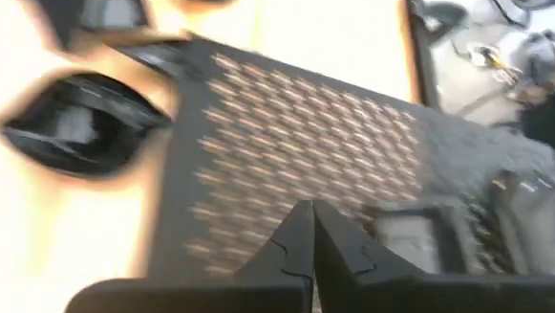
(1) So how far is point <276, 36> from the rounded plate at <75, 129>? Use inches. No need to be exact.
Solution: 9
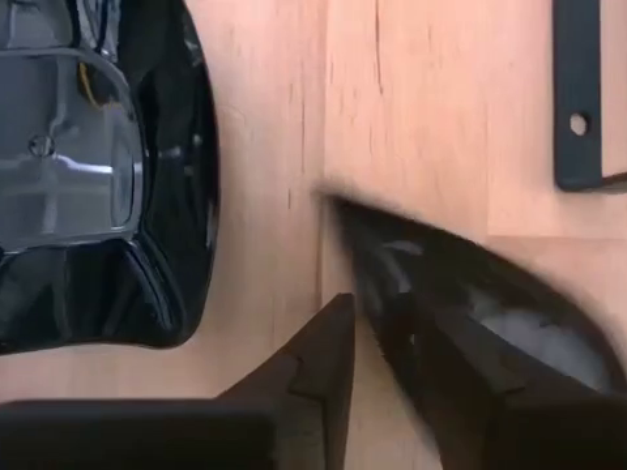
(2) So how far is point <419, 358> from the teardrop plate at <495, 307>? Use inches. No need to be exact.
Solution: 1
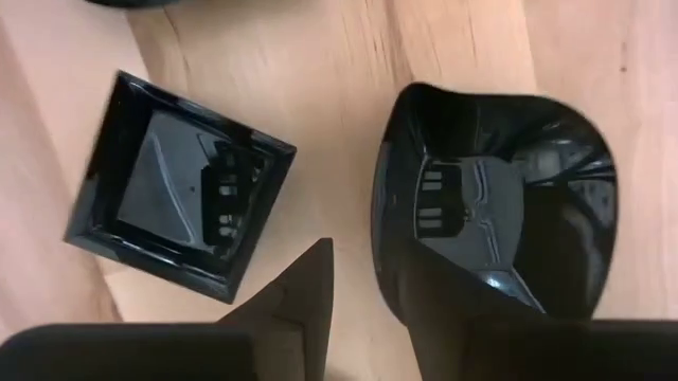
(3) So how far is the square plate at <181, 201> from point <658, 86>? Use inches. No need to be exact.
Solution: 7
